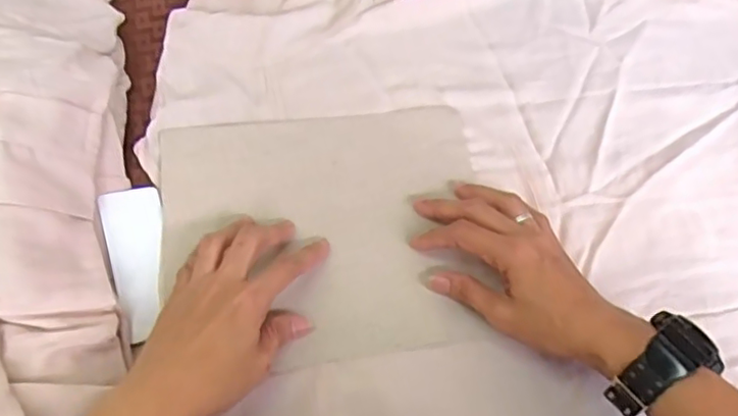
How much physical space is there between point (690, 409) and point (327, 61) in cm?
39.3

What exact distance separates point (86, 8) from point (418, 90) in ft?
0.964

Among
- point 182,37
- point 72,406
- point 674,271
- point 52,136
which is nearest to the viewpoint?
point 72,406

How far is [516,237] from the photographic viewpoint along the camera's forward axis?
0.429m

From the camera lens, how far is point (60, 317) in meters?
0.403

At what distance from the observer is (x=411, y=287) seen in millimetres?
472

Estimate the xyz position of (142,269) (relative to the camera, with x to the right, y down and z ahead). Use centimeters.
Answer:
(-16.9, 4.6, 46.2)

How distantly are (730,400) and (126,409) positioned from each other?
13.33 inches

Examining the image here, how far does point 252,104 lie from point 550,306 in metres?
0.300

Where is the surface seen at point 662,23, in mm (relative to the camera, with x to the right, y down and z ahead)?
(282, -177, 595)

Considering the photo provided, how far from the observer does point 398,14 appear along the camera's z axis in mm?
581

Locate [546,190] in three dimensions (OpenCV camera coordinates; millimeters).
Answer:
(146, -15, 509)

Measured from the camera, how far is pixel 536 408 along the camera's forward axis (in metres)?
0.435

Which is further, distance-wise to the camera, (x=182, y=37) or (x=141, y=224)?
(x=182, y=37)

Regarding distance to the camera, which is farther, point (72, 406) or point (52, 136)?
point (52, 136)

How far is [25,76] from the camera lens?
435 mm

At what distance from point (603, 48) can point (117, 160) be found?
1.451ft

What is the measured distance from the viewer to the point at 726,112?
547 mm

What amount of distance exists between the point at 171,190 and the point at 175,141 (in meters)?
0.043

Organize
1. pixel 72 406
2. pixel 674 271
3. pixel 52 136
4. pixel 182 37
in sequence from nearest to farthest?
1. pixel 72 406
2. pixel 52 136
3. pixel 674 271
4. pixel 182 37

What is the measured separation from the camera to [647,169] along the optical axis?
518 millimetres

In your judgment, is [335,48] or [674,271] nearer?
[674,271]

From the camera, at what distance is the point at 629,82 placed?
1.847 feet
